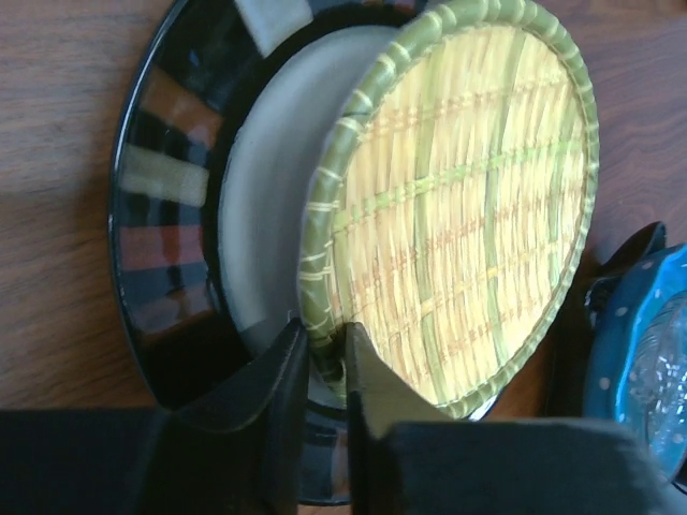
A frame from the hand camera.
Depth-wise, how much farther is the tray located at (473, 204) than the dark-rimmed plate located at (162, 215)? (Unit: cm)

7.0

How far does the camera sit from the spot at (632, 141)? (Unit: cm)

37.7

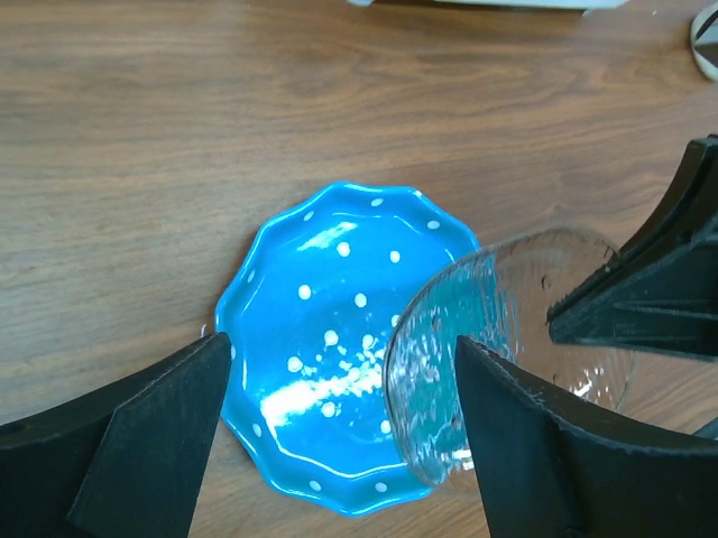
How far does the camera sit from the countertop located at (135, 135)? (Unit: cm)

23.2

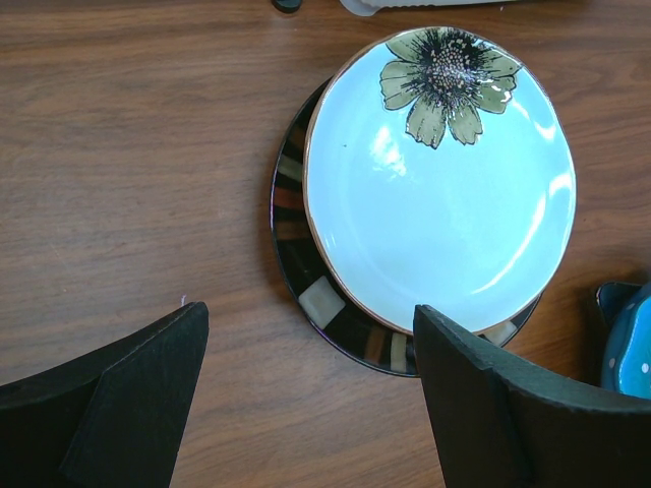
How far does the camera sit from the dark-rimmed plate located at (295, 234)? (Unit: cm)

24.6

